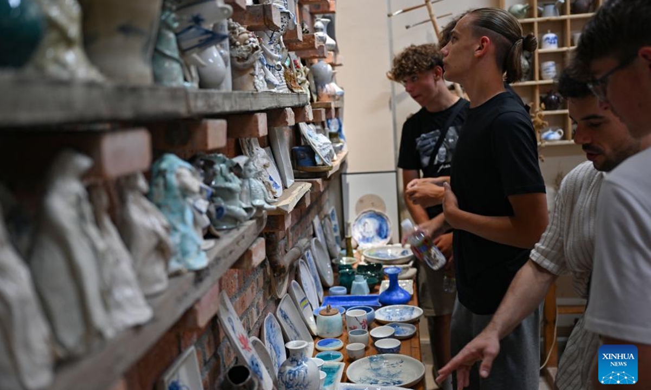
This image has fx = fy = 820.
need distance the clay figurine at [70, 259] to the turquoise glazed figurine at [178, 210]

about 26 centimeters

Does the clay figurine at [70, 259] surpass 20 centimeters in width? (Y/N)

N

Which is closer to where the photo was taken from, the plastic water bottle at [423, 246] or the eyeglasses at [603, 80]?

the eyeglasses

